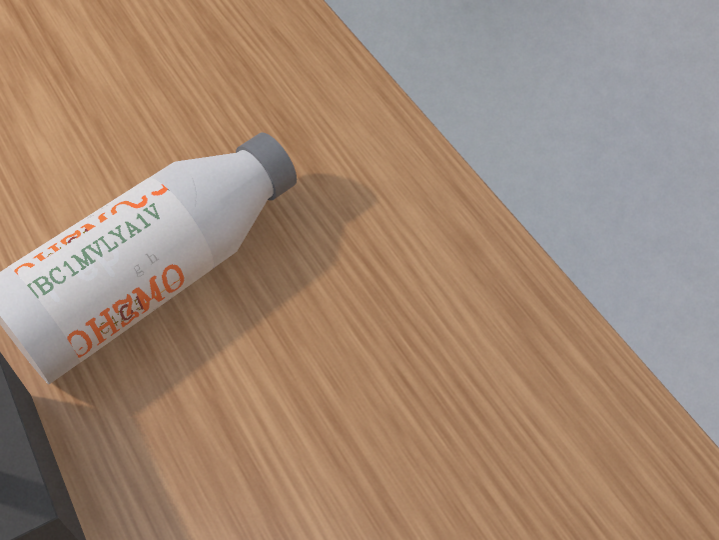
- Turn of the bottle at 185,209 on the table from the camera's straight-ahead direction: 45 degrees
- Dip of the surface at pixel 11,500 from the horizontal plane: 0 degrees
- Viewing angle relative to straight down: 34 degrees
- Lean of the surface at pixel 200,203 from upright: 61 degrees
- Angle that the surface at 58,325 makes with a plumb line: 40 degrees
